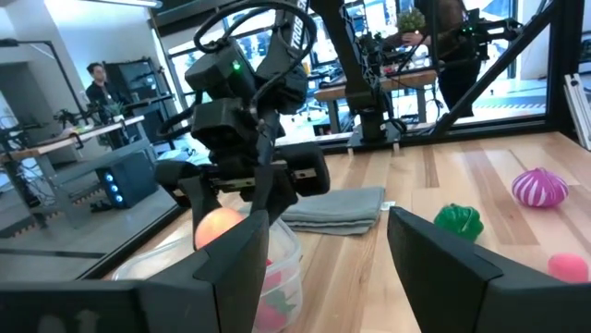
Horizontally in the photo, is the path from the orange ball near (223, 217) to the grey cloth near (342, 212) to the right or to the left?

right

If someone dragged the orange ball near (223, 217) to the grey cloth near (342, 212), would that drag bring the object closer to the camera or farther from it?

farther

